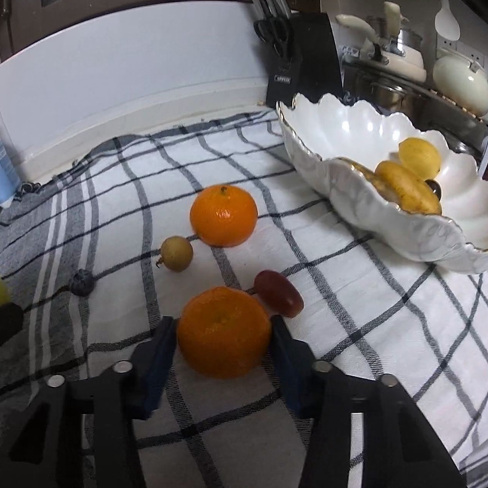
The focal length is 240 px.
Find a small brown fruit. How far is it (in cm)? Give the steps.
Pixel: (176, 254)
Edges: (171, 270), (181, 236)
Size in the image = √((181 − 171)² + (270 − 236)²) = 35 px
Real size ≈ 2.4 cm
Distance from the camera = focal length × real size / size in the image = 240 × 2.4 / 35 = 16.5 cm
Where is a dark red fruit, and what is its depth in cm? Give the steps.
Pixel: (277, 292)
Edges: (258, 273), (298, 313)
Size in the image = √((298 − 258)² + (313 − 273)²) = 57 px
Real size ≈ 3.3 cm
Distance from the camera = focal length × real size / size in the image = 240 × 3.3 / 57 = 13.9 cm
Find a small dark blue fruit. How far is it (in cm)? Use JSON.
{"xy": [82, 282], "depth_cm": 14.9}
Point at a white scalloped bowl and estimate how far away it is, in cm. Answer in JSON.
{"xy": [352, 187], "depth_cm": 11.6}
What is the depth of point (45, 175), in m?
0.318
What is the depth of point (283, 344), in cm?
9.2
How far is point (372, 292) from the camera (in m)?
0.137
